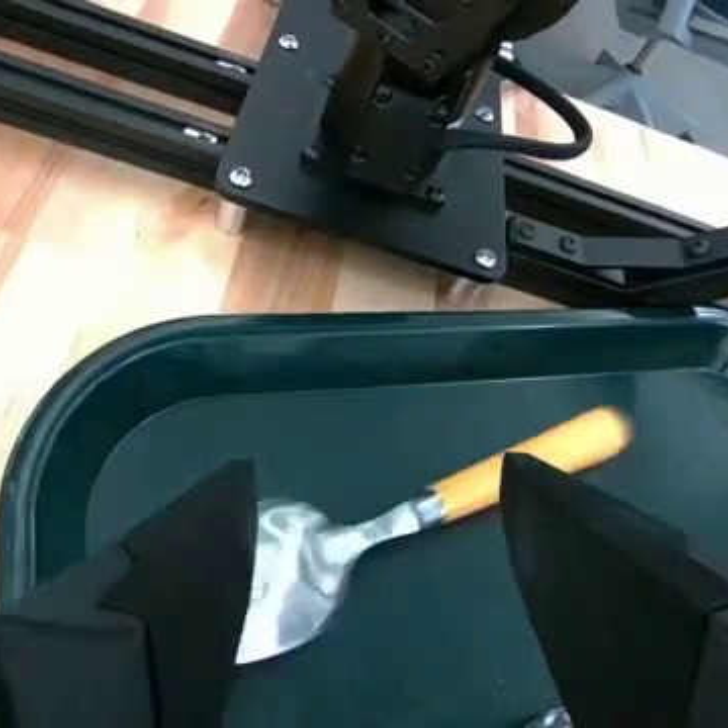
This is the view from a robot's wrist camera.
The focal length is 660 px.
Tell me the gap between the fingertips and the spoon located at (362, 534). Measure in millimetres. 111 millimetres
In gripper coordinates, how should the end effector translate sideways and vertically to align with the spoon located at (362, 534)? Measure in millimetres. 4 millimetres right; 69 millimetres down
